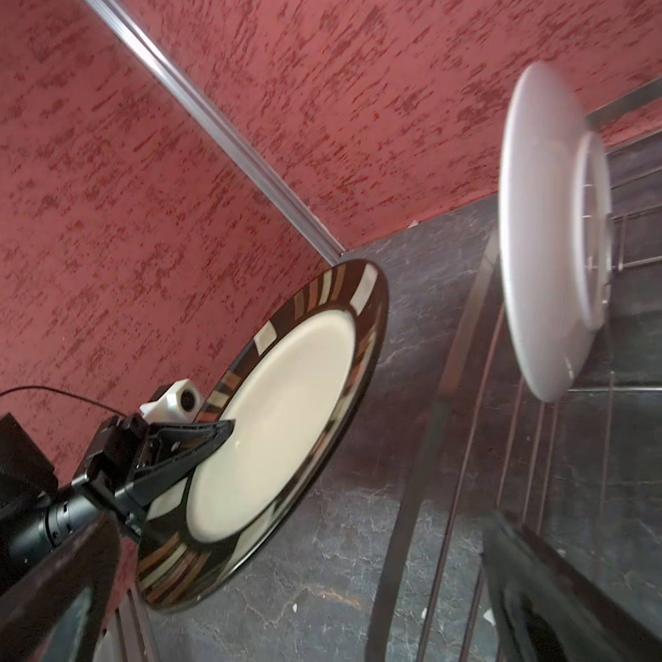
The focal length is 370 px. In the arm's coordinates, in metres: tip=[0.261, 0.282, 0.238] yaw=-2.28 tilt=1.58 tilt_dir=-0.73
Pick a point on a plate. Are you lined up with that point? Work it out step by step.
Plate: at (288, 391)
Where the gripper would land if it went straight down: below the image
Gap right in the image ≈ -0.051 m
Gap up in the image ≈ 0.155 m
Image right, in the arm's axes = (cos(yaw), sin(yaw)) = (cos(-2.28), sin(-2.28)) = (-0.651, -0.759)
Image up, in the arm's axes = (-sin(yaw), cos(yaw)) = (0.759, -0.651)
Move = gap right · image right + gap up · image up = -0.051 · (-0.651, -0.759) + 0.155 · (0.759, -0.651) = (0.151, -0.062) m
New position = tip + move = (0.261, 0.282) + (0.151, -0.062) = (0.412, 0.220) m
Length of the move = √(0.151² + (-0.062)²) = 0.163 m
Lined up (within 0.02 m)? 0.163 ≥ 0.02, so no
